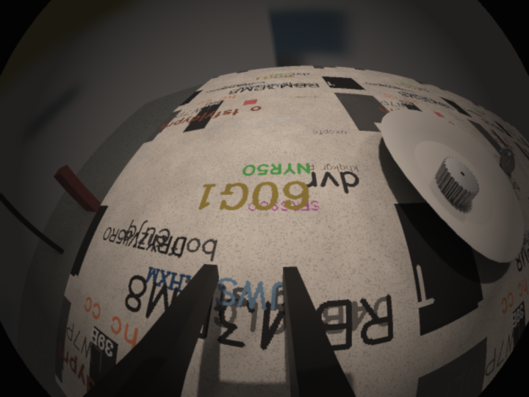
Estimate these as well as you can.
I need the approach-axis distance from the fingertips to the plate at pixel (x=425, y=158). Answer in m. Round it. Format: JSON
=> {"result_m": 0.07}
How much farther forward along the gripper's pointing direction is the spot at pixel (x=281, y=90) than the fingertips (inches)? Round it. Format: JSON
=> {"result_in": 10}
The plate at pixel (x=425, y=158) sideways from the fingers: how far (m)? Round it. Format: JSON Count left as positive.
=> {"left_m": -0.18}
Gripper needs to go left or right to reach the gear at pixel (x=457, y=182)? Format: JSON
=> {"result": "right"}
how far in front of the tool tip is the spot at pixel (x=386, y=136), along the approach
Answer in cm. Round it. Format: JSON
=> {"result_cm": 6}
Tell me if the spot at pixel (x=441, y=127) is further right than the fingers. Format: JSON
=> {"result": true}
